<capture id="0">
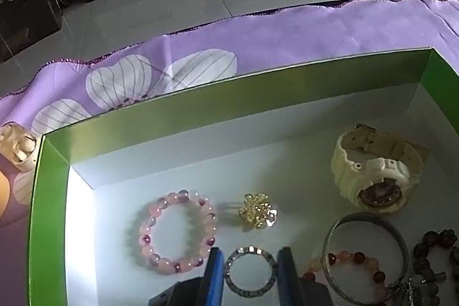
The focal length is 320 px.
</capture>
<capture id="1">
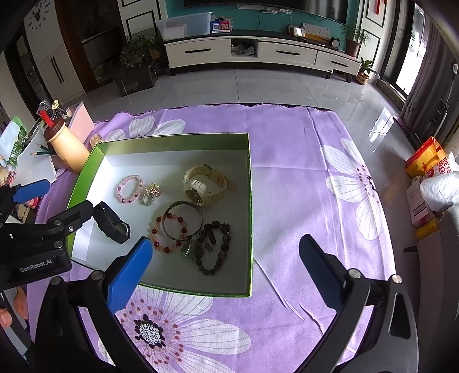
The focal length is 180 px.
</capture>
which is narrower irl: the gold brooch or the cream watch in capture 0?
The gold brooch
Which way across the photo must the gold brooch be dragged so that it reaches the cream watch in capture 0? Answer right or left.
Right
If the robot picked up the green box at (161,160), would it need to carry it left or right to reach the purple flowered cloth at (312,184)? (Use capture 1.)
Right
